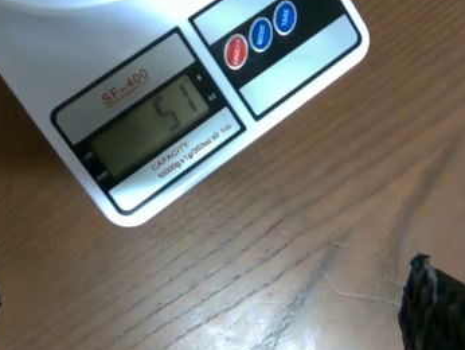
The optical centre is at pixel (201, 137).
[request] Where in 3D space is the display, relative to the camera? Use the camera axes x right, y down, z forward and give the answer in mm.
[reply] (-19, -7, 193)
